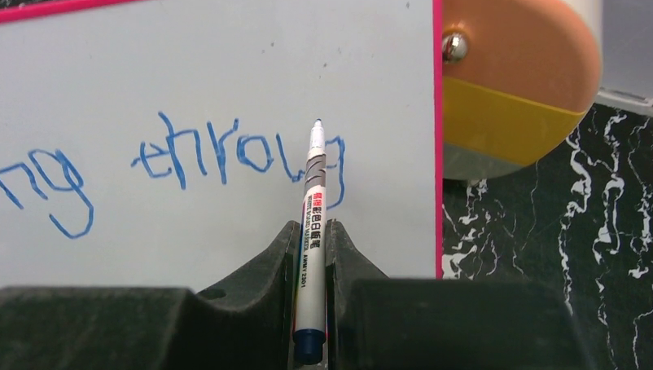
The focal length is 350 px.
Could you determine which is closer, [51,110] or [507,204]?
[51,110]

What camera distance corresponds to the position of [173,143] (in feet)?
0.73

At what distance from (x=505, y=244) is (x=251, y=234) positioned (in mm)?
292

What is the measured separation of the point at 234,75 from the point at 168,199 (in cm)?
9.8

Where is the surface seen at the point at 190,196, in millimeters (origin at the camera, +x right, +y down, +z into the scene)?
(-93, 8, 243)

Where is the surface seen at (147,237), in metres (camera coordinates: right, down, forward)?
(-0.128, 0.038, 0.254)

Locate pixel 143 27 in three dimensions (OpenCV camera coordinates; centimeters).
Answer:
(-9.9, -8.5, 19.1)

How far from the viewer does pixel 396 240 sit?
28.0cm

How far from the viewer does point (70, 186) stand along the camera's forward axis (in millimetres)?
228

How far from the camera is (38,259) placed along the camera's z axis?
251mm

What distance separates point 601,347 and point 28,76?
52.0 centimetres

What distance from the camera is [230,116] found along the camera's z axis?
0.22m

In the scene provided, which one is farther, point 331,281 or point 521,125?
point 521,125

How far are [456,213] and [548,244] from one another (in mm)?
107

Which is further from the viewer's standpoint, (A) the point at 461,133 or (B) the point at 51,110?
(A) the point at 461,133

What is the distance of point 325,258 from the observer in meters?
0.12

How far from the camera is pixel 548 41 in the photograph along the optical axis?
0.22 meters

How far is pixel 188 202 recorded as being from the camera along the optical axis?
0.24m

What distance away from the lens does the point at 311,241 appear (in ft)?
0.43

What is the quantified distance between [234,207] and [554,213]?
1.220ft

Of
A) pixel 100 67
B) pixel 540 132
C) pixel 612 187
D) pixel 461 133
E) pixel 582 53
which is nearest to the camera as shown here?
pixel 100 67

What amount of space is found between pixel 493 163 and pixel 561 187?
0.499 ft

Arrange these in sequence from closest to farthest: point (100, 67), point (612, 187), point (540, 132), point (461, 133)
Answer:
point (100, 67) < point (540, 132) < point (461, 133) < point (612, 187)
